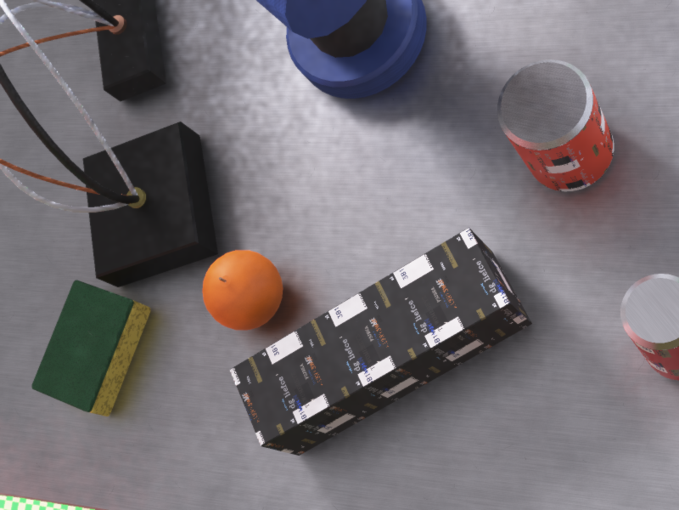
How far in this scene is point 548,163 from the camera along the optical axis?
34.03 inches

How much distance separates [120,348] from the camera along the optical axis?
1.029 metres

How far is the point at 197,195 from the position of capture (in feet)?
3.412

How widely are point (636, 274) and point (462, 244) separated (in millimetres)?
146

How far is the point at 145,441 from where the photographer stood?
1023 mm

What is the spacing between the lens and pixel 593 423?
87.2 cm

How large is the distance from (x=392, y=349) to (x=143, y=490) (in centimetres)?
29.7

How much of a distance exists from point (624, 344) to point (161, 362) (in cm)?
42.7

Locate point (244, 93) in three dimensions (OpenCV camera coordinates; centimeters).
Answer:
(-9.4, -15.9, 108.4)

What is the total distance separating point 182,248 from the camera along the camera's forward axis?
3.332 ft

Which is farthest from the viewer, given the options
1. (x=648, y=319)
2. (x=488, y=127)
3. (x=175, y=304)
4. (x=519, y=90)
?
(x=175, y=304)

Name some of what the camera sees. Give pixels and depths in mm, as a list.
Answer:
- can (556, 125): 833 mm
- box (379, 345): 876 mm

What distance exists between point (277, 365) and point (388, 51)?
11.91 inches

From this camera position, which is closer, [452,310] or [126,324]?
[452,310]

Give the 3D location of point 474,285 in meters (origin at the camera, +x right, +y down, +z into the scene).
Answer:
(0.106, 0.023, 0.859)

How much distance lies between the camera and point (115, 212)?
41.48 inches

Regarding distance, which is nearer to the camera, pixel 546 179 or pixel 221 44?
pixel 546 179

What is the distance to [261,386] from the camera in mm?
907
